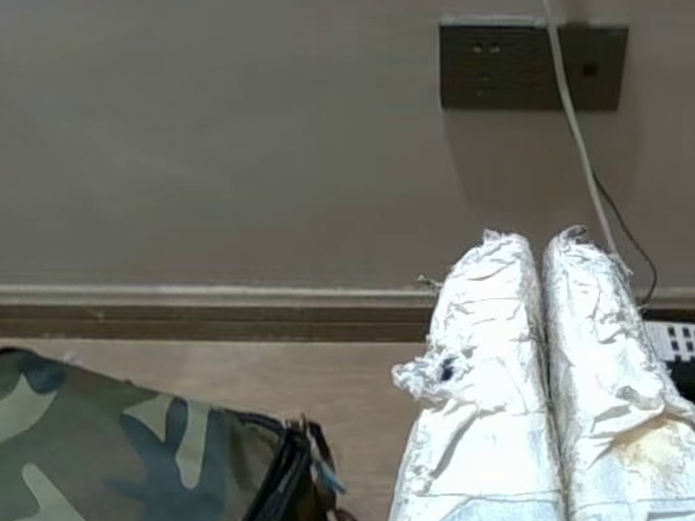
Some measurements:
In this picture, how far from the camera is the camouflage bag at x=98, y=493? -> about 0.697 metres
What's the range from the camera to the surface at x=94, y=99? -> about 0.892 metres
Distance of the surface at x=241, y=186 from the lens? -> about 0.938 metres
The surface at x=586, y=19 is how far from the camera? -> about 0.766 metres
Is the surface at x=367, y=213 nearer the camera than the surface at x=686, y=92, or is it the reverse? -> the surface at x=686, y=92
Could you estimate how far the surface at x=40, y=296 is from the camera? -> about 1.068 metres
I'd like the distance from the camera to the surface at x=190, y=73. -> about 0.860 metres
